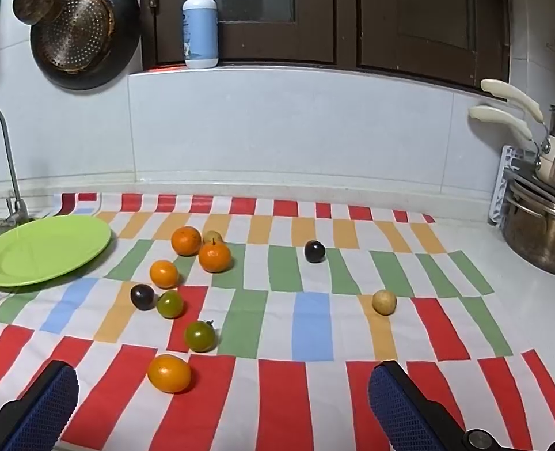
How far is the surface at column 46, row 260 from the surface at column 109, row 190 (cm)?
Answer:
It's about 23 centimetres.
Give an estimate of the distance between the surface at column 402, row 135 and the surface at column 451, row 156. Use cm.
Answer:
That's roughly 11 centimetres.
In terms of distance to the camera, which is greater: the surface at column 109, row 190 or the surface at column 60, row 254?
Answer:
The surface at column 109, row 190 is the more distant one.
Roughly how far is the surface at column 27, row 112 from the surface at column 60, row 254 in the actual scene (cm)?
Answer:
Roughly 35 centimetres in a straight line.
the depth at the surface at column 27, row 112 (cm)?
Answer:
Roughly 56 centimetres.
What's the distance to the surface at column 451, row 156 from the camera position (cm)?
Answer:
62 centimetres or so.
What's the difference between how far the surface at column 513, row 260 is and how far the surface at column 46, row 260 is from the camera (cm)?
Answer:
Around 10 centimetres deeper.
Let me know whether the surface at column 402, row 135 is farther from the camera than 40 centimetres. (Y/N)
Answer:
Y.
